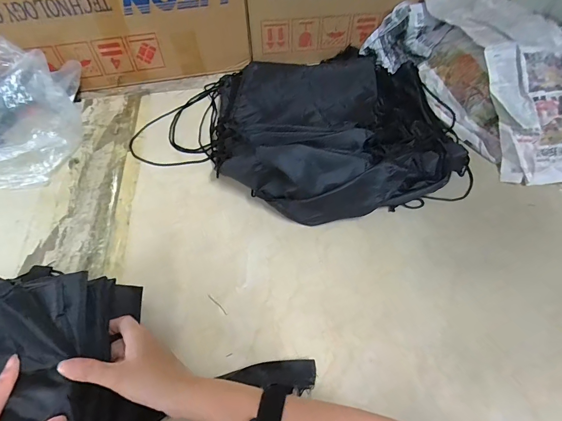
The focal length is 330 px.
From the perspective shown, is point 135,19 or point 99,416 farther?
point 135,19

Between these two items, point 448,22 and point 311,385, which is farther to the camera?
point 448,22

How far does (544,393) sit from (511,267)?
156 mm

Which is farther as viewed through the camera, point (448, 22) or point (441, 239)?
point (448, 22)

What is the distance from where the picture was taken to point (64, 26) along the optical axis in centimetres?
66.7

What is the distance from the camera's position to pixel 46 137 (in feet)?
1.923

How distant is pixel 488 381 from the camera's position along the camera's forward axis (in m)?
0.390

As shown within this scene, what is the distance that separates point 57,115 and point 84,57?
17.4cm

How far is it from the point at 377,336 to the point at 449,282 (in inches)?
5.27

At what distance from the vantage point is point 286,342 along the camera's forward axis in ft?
1.384

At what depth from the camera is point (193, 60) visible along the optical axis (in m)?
0.779

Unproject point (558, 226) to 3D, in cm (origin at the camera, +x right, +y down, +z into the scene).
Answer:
(41.9, 2.5, 49.6)

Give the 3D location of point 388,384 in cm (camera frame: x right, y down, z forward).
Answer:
(12.9, 20.9, 39.4)

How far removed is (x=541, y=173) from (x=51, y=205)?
82.7 cm

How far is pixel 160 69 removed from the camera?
777 mm

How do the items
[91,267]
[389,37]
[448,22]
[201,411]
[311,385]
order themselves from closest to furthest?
[201,411] < [311,385] < [91,267] < [448,22] < [389,37]

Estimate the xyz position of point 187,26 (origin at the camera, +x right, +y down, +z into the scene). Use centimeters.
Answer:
(-20.6, -40.6, 72.1)

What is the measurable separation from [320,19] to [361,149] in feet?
1.366

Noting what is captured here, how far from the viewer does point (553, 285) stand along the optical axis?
0.440 m

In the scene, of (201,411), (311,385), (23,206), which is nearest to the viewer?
(201,411)

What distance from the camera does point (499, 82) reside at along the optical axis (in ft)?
1.850

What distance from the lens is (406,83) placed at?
692 mm

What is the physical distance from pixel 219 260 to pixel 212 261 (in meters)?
0.010
